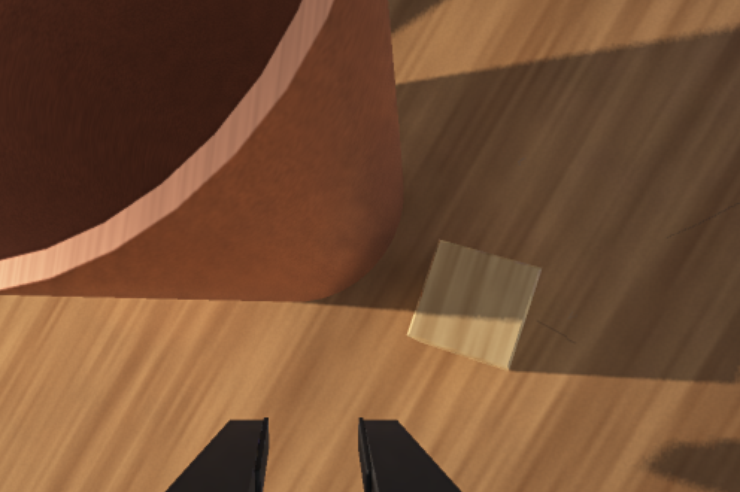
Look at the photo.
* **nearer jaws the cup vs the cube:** The cube.
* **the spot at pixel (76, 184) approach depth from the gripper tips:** 13mm.
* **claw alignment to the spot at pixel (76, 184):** 50mm to the left / 51mm up.
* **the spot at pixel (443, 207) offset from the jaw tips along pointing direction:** 47mm.
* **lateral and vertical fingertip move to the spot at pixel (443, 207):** 35mm to the right / 42mm up.
